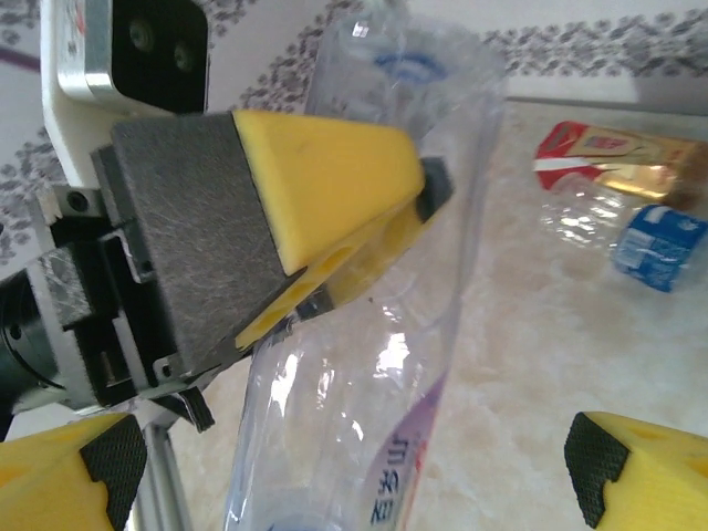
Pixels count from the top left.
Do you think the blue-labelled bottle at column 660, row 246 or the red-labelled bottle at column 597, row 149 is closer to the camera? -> The blue-labelled bottle.
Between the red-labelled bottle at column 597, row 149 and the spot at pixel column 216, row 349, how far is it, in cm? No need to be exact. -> About 42 cm.
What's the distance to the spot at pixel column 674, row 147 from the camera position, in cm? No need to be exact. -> About 36 cm.
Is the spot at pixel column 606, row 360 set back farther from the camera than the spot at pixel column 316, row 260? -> Yep.
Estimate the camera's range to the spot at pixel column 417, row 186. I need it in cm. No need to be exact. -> About 10 cm.
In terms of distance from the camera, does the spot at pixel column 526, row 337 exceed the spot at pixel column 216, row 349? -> Yep.
